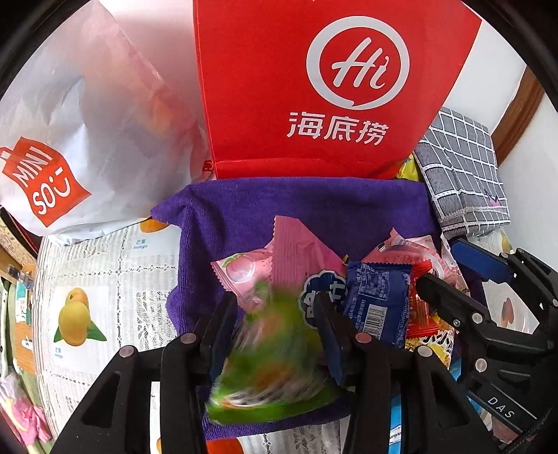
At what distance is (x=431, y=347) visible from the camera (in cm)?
13.0

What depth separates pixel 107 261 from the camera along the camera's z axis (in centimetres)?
17.8

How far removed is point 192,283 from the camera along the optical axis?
151mm

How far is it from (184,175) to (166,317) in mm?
137

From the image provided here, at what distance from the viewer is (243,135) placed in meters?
0.161

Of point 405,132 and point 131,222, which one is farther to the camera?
point 131,222

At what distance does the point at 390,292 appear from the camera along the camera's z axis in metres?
0.114

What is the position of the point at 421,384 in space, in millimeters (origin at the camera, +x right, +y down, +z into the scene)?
(48, 46, 46)

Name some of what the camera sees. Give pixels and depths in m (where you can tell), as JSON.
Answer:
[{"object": "purple cloth", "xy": [296, 205], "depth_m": 0.212}, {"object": "blue wrapped snack", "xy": [377, 300], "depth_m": 0.111}, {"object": "grey checked cloth", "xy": [464, 174]}, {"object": "green snack packet", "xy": [275, 352], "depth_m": 0.105}, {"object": "red paper bag", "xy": [314, 87], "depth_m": 0.124}, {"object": "white plastic bag", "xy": [87, 140]}]

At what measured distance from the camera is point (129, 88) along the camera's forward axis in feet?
0.310

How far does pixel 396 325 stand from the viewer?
0.107 m

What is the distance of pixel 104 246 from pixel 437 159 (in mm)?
424

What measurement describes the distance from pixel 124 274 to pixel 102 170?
0.108 metres

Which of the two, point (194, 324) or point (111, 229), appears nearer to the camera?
point (194, 324)

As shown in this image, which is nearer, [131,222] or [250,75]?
[250,75]

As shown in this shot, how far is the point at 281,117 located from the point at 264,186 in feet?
0.223

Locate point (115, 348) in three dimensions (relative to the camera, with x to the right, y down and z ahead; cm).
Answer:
(-15.0, 10.0, 14.2)

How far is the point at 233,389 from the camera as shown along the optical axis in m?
0.094
